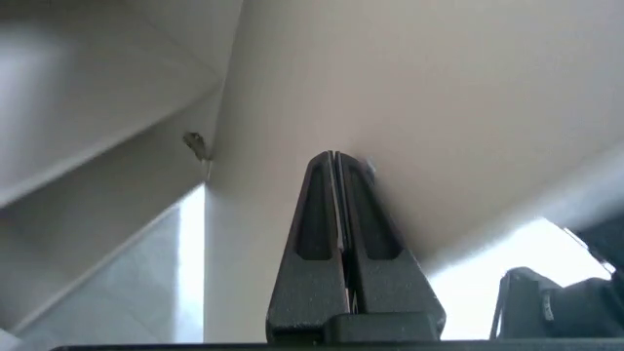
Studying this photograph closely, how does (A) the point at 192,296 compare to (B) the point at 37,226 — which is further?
(A) the point at 192,296

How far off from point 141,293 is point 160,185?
0.22 metres

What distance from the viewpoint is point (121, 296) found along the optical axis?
0.59 metres

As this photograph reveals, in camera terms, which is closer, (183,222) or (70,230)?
(70,230)

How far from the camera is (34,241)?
46.7cm

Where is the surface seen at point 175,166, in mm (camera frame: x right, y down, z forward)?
(-265, -29, 617)

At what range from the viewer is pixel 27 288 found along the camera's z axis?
44.9cm

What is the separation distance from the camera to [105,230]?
516 millimetres

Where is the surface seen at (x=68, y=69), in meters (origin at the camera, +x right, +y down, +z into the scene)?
(-0.285, -0.131, 0.369)

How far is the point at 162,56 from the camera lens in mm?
434

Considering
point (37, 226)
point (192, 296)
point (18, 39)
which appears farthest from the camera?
point (192, 296)

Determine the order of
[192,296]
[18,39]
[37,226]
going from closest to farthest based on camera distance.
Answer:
[18,39] → [37,226] → [192,296]

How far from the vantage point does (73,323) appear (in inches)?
21.55

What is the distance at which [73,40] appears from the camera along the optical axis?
15.32 inches

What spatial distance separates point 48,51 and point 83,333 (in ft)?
1.52

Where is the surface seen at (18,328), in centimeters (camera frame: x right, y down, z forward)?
(-39.8, 19.9, 42.8)

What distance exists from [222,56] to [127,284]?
472mm

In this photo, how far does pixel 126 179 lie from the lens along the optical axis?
0.57 metres

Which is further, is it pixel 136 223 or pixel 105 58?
pixel 136 223

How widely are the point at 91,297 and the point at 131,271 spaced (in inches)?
2.96

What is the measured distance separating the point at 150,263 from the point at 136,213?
14.9cm

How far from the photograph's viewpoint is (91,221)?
0.51 metres

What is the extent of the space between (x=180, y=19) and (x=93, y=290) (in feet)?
1.65
